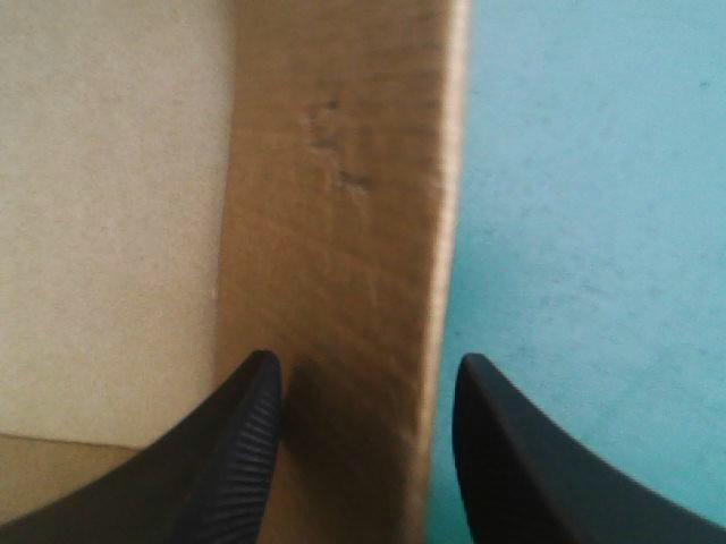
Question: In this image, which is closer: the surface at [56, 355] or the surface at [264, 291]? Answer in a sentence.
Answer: Between the surface at [56, 355] and the surface at [264, 291], the one that comes first in depth is the surface at [264, 291].

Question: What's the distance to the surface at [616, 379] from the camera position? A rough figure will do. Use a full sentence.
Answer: The camera's distance to the surface at [616, 379] comes out to 0.19 m.

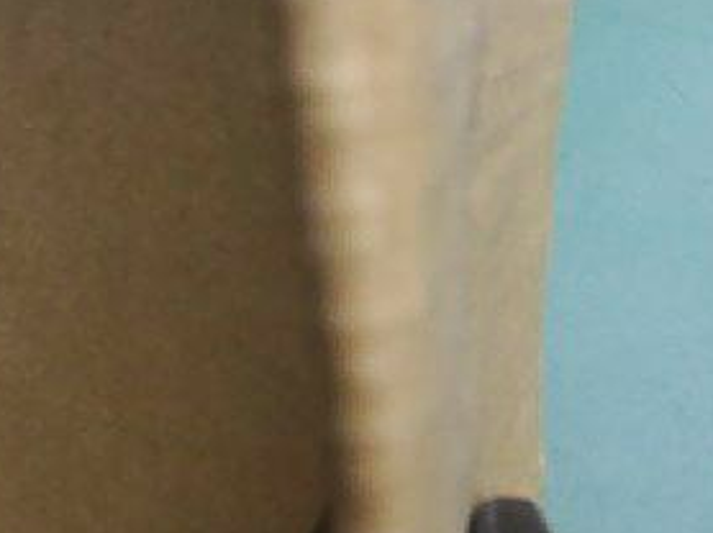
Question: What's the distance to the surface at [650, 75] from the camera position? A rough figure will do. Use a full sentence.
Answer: The camera's distance to the surface at [650, 75] comes out to 0.44 m.

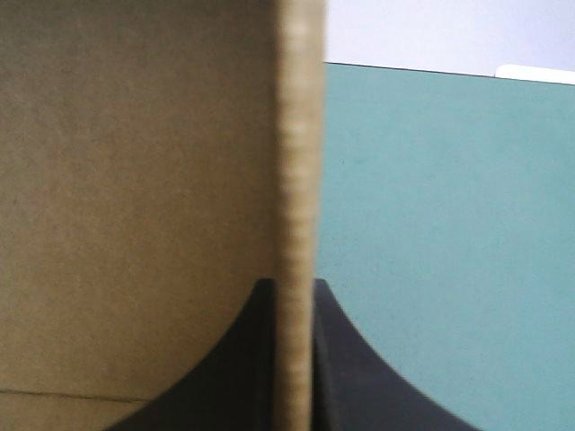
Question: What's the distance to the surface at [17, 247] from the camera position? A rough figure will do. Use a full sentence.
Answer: The camera's distance to the surface at [17, 247] comes out to 0.19 m.

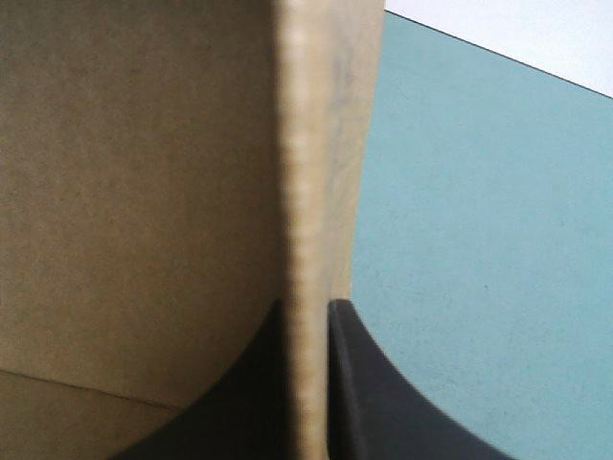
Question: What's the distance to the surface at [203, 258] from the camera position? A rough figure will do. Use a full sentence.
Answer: The camera's distance to the surface at [203, 258] comes out to 0.19 m.

